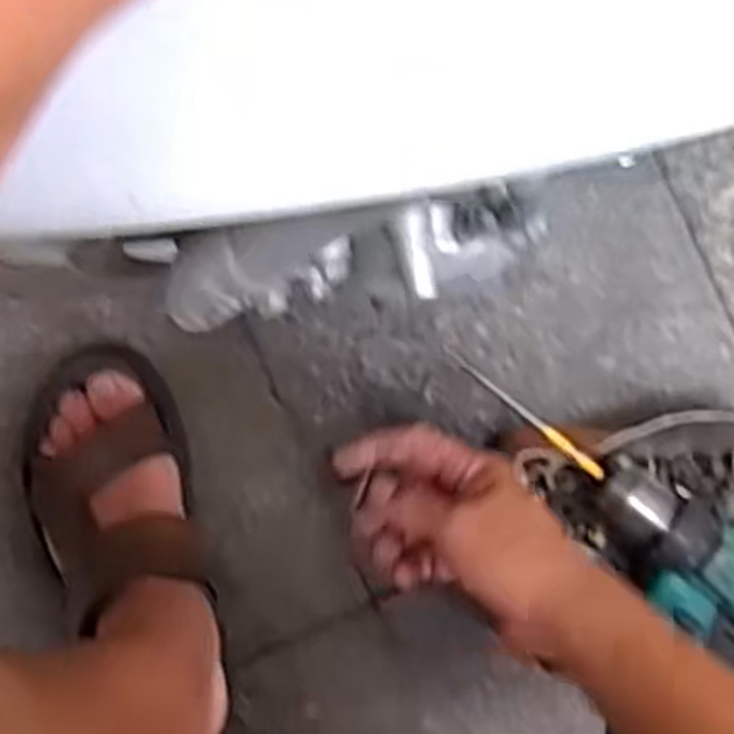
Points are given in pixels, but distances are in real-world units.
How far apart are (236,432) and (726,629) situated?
1.081 feet

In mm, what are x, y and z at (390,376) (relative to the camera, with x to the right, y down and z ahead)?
(16, 6, 699)

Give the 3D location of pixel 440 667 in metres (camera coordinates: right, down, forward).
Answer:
(0.049, 0.201, 0.699)

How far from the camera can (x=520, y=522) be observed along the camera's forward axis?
49.6 centimetres

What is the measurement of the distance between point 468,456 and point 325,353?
19.3 centimetres

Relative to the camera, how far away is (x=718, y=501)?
2.160 feet

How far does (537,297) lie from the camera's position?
69.3 centimetres

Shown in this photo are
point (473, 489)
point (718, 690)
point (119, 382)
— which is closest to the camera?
point (718, 690)

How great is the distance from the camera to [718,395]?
689 mm

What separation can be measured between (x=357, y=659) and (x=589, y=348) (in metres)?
0.26

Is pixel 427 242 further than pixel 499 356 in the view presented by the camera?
No

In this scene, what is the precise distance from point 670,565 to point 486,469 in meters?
0.15

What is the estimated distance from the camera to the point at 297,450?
2.292ft

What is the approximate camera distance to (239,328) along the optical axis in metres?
0.70

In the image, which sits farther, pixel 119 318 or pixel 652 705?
pixel 119 318

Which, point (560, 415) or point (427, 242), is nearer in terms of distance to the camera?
point (427, 242)

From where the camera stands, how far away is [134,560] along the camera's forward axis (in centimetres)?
62.9

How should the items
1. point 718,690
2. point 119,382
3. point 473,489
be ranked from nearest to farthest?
point 718,690 → point 473,489 → point 119,382

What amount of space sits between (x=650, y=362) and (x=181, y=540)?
32.6 centimetres

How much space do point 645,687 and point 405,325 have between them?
32.7cm

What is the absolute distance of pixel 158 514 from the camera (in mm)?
639

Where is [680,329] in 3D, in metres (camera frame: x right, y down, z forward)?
(0.211, -0.025, 0.694)

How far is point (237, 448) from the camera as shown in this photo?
699 mm
